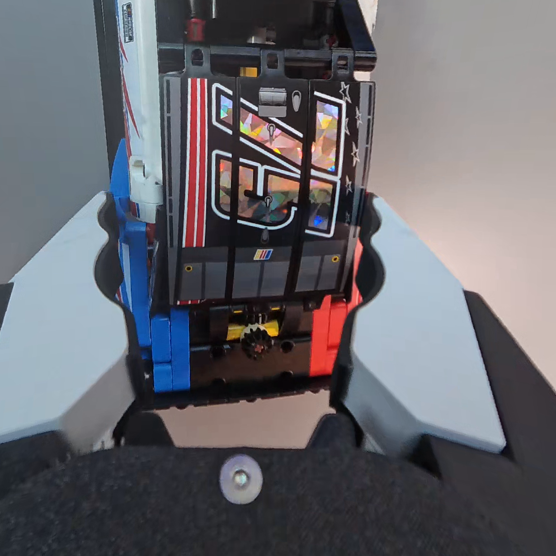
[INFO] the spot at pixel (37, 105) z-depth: 147 mm
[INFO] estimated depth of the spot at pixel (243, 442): 254 mm
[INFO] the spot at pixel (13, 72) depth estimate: 139 mm
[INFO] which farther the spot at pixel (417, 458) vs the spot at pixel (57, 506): The spot at pixel (417, 458)
